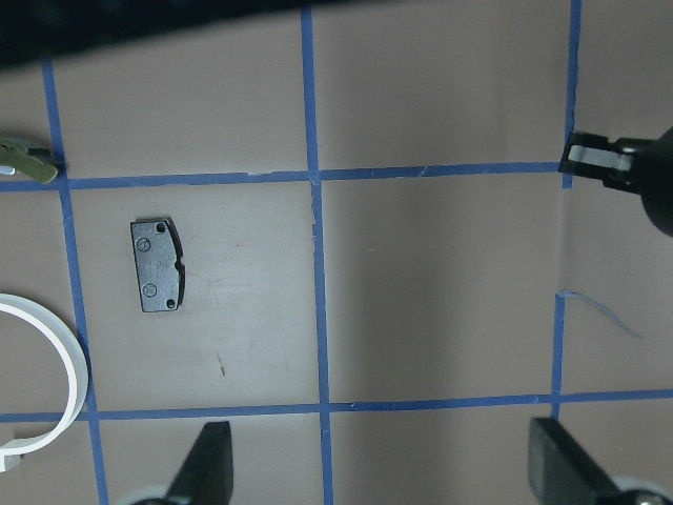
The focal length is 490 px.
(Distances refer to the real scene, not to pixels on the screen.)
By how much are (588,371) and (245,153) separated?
1.352 feet

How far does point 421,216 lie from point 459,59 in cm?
14.8

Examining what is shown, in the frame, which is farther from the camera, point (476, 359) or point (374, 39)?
point (476, 359)

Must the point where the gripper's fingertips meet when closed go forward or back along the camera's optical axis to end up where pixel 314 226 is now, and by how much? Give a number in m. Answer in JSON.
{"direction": "forward", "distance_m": 0.315}

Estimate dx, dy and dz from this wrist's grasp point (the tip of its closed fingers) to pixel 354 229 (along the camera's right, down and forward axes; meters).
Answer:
(0.003, -0.082, 0.316)

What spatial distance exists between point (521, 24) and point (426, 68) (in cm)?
9.4

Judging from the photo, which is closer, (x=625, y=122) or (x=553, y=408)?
(x=625, y=122)

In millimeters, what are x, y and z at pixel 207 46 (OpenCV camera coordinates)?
(-120, -190, 445)

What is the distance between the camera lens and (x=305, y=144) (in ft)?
1.51

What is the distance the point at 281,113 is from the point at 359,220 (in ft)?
0.41

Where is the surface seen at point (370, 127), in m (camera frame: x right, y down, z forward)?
(0.030, -0.119, 0.460)

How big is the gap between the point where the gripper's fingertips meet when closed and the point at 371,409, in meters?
0.36

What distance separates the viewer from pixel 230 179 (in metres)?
0.47

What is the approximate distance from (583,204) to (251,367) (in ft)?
1.20

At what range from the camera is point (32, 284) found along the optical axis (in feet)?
1.58

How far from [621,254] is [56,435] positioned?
593 millimetres

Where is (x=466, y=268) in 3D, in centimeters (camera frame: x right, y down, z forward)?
(12.6, 1.4, 48.4)

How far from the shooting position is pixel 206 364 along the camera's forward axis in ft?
1.64

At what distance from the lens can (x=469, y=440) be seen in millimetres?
517

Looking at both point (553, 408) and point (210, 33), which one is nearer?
point (210, 33)

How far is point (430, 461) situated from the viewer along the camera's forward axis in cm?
52.1

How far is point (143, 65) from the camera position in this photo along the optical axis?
448mm

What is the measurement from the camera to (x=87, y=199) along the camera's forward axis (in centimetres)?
46.9

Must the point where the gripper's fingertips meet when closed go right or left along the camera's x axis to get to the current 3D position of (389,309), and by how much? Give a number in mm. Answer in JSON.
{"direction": "right", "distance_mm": 38}

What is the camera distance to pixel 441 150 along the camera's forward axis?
464mm
